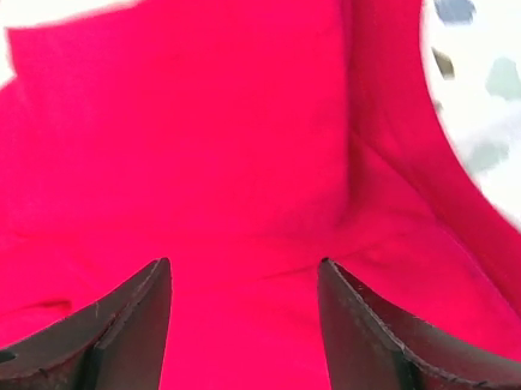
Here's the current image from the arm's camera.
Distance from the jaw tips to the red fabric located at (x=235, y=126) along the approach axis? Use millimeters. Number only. 83
